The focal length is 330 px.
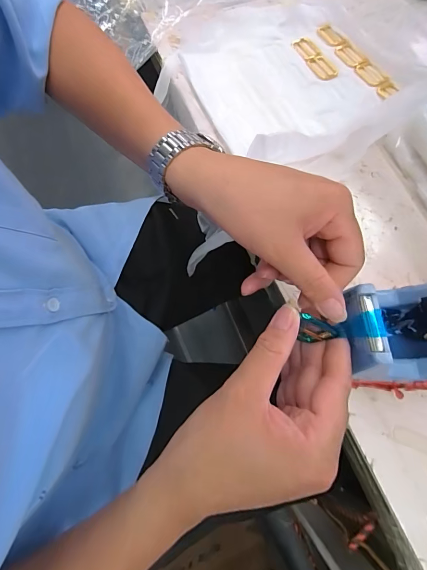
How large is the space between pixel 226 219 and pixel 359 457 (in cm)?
23.7

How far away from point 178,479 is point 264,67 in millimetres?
485

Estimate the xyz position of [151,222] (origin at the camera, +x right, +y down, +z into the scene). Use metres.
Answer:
(-0.091, -0.097, 0.470)

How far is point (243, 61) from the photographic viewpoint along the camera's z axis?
1.391ft

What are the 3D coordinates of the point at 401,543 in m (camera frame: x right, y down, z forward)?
(0.145, 0.193, 0.305)

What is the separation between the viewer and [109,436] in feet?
1.187

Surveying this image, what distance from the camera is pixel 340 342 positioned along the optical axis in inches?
10.00

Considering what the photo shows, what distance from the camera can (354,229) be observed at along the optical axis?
228 millimetres

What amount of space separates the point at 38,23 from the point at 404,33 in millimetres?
547

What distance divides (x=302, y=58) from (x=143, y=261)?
376mm

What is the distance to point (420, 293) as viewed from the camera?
279 mm

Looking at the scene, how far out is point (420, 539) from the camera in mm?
294

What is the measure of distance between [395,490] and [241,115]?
41.9 cm

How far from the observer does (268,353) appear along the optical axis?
0.228 m

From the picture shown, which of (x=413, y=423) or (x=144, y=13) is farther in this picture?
(x=144, y=13)

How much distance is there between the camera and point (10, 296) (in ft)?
0.736

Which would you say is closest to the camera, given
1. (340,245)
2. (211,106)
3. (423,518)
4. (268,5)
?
(340,245)

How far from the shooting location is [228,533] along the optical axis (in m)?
0.839

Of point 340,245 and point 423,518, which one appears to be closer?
point 340,245

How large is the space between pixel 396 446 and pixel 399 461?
10 millimetres

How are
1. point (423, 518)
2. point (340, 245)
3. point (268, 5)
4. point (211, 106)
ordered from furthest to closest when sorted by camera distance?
point (268, 5) > point (211, 106) > point (423, 518) > point (340, 245)

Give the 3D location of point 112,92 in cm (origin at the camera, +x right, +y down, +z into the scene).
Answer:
(-8.6, -16.5, 25.0)

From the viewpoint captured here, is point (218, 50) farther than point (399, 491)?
Yes
